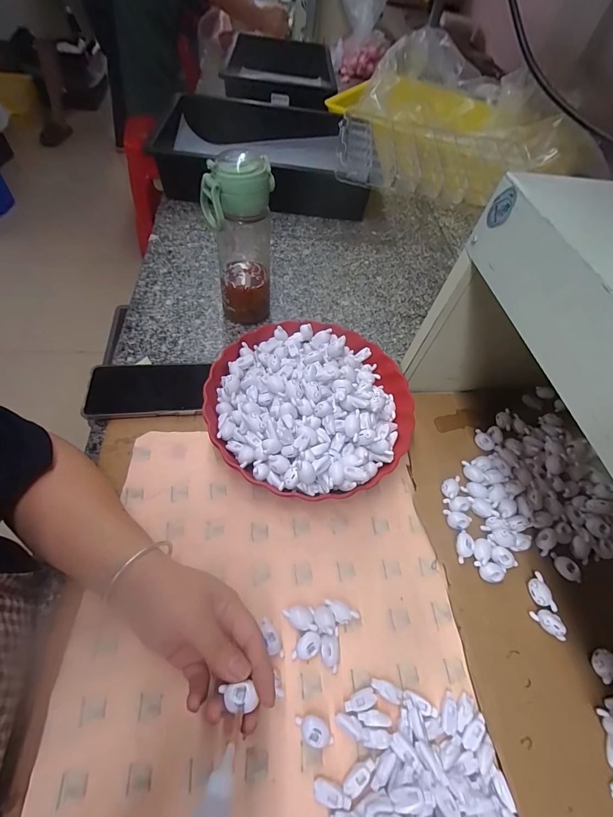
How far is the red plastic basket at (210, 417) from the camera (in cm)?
41.8
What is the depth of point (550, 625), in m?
0.33
